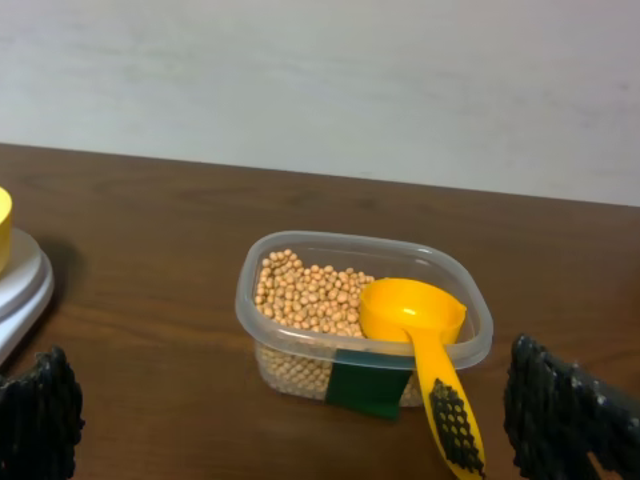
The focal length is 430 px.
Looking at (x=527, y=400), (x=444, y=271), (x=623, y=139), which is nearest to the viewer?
(x=527, y=400)

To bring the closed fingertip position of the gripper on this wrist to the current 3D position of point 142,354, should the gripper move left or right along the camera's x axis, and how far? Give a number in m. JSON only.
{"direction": "left", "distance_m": 0.121}

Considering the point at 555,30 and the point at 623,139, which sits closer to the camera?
the point at 555,30

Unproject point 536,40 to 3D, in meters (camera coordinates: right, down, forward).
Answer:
(0.270, -0.250, 0.562)

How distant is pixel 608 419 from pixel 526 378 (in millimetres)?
22

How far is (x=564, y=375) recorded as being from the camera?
8.2cm

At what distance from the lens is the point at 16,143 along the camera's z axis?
0.575 metres

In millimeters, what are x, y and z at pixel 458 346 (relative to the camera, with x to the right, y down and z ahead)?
(78, 60, 254)

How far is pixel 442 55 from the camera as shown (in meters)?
0.562

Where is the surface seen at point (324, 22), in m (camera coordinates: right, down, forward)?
(0.005, -0.267, 0.530)

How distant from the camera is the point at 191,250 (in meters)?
0.426

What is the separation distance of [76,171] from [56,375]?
54.4 cm

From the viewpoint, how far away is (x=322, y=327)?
28.5cm

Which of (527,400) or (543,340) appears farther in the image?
(543,340)

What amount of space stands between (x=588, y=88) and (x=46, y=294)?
2.217 feet

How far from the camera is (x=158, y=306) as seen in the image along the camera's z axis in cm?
35.1

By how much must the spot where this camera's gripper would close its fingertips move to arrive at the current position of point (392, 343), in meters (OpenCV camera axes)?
(0.049, 0.024, 0.153)

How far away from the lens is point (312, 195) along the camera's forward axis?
57.2cm

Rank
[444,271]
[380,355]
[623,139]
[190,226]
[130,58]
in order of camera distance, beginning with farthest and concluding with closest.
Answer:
1. [623,139]
2. [130,58]
3. [190,226]
4. [444,271]
5. [380,355]

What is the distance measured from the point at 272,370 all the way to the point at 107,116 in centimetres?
46.2

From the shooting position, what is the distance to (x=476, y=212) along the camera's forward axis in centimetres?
59.9

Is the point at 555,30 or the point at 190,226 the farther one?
the point at 555,30

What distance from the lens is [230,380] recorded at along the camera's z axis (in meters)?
0.298

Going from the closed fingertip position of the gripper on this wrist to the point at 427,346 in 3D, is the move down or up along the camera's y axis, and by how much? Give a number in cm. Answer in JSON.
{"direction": "down", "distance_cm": 2.4}

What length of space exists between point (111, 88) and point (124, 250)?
0.265 m

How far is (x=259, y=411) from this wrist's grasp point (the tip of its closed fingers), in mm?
204

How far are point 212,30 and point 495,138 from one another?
408 mm
